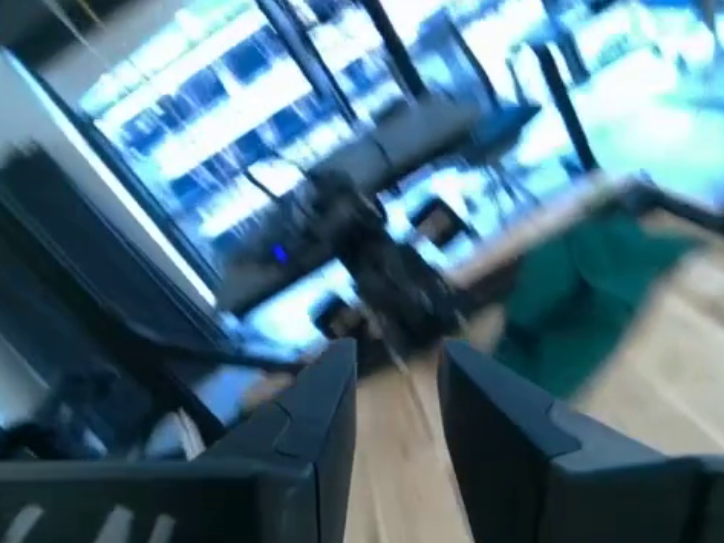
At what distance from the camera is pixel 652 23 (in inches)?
120.47

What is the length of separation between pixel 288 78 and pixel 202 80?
1.724 feet

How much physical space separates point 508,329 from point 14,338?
2.812 meters

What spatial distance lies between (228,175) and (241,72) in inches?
25.22

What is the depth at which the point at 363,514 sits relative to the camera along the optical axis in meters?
0.545

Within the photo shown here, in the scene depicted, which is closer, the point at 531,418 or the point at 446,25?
the point at 531,418

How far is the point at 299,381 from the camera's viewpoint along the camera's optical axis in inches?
3.25

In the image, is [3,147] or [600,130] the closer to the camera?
[3,147]

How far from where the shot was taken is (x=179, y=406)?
2.297 feet

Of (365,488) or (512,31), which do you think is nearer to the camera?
(365,488)

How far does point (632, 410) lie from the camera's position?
1.558 feet

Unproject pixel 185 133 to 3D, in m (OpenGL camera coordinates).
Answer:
(-1.112, 0.868, -3.099)

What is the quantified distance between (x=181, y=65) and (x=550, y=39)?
6.906 ft

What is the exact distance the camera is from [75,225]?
2.786 meters

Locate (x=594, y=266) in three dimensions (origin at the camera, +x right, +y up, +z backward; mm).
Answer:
(274, 5, -589)

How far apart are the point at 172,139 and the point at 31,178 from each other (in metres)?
0.817

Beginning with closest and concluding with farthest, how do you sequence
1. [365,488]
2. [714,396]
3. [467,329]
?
[714,396] → [365,488] → [467,329]

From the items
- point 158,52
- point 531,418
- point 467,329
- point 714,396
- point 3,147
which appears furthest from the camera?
point 158,52

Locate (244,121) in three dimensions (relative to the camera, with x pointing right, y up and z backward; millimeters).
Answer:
(-754, 958, -3153)

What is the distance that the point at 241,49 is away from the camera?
3003 mm

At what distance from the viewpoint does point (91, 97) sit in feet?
9.549

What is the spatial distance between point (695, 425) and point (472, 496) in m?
0.451

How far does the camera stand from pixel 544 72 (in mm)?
2430
